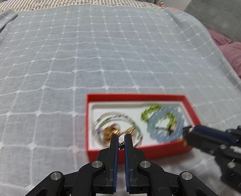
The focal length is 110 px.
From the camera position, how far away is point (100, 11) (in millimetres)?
617

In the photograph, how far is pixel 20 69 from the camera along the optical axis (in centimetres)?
29.9

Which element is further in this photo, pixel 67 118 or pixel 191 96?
pixel 191 96

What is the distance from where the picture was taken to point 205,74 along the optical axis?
0.45 m

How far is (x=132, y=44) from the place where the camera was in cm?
51.7

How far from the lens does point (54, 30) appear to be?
0.50m

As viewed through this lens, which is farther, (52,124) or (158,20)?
(158,20)

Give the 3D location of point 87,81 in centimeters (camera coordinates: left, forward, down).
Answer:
(7.7, 29.9, -3.8)

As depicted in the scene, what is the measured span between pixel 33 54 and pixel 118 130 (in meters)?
0.40

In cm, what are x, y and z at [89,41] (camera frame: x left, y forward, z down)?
(12.1, 46.4, -21.8)

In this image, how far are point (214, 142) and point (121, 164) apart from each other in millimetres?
133

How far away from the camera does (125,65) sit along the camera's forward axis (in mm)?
379

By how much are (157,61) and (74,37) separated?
1.150 feet

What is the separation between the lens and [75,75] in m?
0.31

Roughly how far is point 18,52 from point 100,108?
44.9 cm

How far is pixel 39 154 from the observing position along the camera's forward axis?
160 mm
